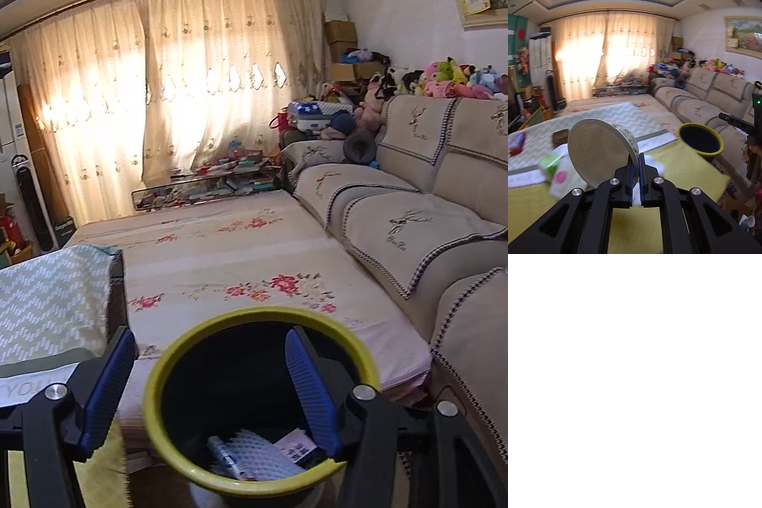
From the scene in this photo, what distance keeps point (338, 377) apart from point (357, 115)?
2395 millimetres

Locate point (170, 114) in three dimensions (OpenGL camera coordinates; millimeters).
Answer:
(-723, 1272, -2474)

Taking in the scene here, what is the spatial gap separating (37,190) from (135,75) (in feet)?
4.37

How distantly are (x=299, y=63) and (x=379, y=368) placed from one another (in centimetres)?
264.3

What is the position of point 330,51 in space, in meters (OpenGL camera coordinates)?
(0.809, 1.926, -2.378)

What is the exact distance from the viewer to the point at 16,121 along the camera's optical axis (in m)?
1.79

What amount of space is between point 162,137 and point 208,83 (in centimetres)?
66.3

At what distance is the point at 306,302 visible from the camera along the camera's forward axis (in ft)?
3.80

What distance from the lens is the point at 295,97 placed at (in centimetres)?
257.1

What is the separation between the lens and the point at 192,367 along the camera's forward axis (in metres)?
0.34

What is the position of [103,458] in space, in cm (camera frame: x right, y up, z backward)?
(-10.6, -15.4, -16.7)

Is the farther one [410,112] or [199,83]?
[199,83]

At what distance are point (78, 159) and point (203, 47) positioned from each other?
1559mm

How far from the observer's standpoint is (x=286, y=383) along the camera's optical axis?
39.1 centimetres

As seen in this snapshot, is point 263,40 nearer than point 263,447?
No

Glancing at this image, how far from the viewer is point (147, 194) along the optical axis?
8.417ft

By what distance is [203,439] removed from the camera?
367 mm

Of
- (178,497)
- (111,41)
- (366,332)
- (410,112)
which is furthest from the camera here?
(111,41)

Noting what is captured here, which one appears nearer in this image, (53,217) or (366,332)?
(366,332)

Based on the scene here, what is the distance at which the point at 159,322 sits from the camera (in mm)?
1112

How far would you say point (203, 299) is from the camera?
123.1 centimetres

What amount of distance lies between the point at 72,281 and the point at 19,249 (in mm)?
2222

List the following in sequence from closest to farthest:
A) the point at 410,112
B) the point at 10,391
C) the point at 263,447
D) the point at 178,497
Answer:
1. the point at 10,391
2. the point at 263,447
3. the point at 178,497
4. the point at 410,112
